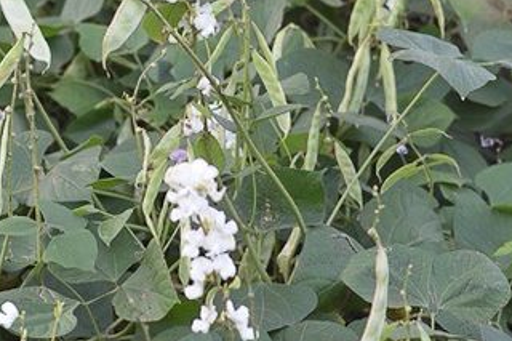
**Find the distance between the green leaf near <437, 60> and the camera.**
163.4 cm from the camera.

